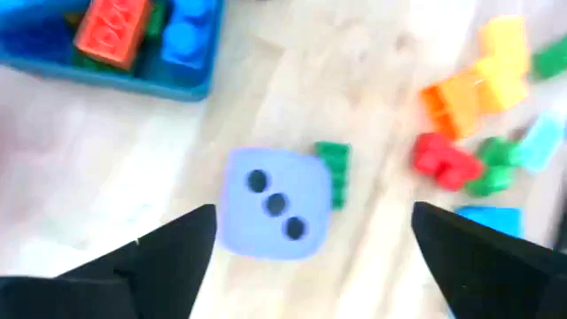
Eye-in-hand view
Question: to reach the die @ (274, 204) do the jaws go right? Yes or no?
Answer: no

